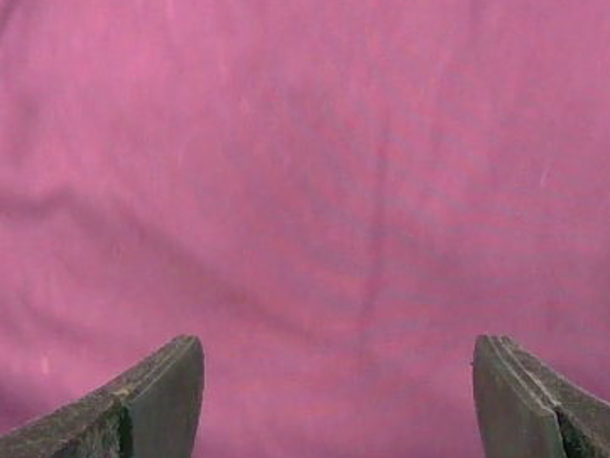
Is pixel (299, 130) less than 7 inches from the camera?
no
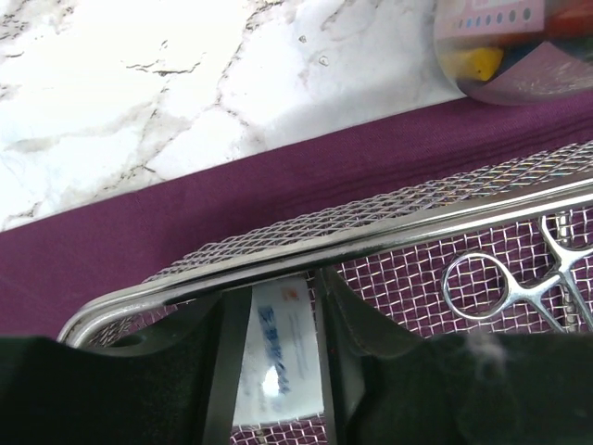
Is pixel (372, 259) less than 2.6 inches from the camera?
no
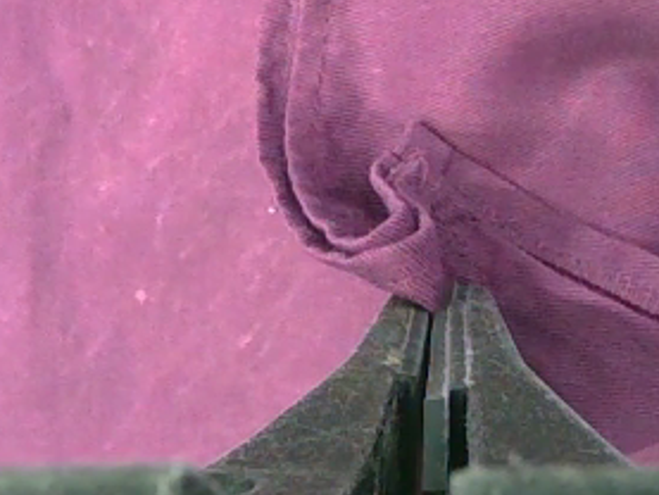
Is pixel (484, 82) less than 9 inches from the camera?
yes
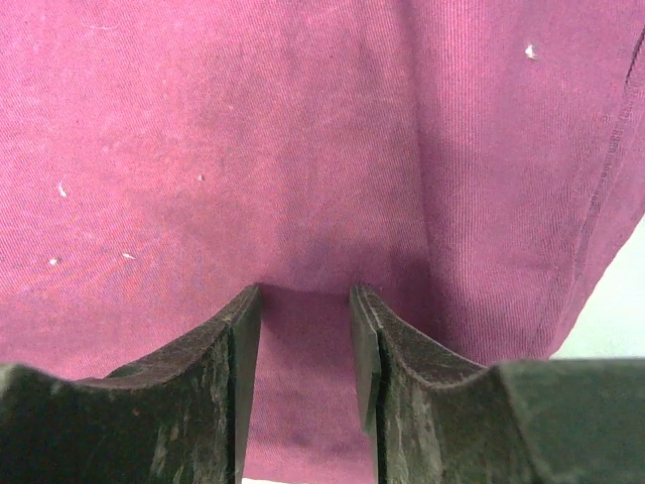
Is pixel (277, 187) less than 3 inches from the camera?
no
